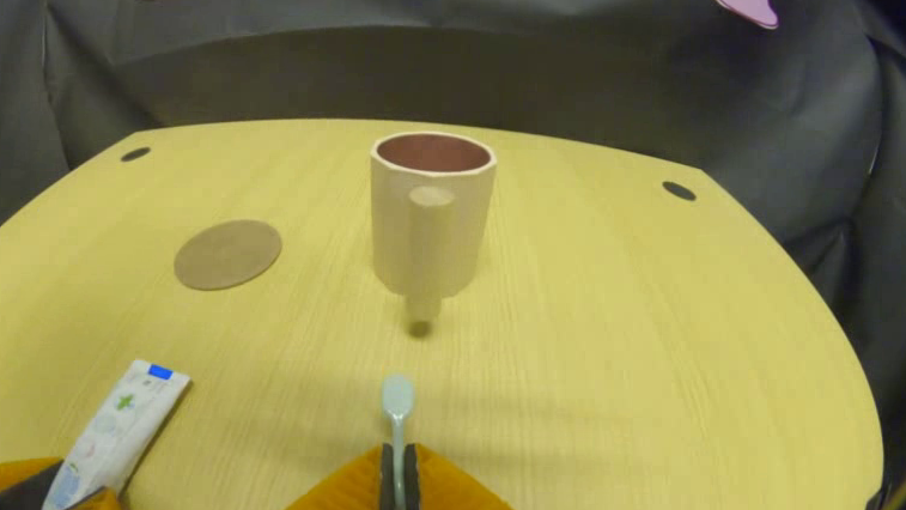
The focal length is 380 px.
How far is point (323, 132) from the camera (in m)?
0.512
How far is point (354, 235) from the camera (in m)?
0.318
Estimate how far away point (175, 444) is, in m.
0.168
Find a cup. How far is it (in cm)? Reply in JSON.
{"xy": [430, 220], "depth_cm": 18.2}
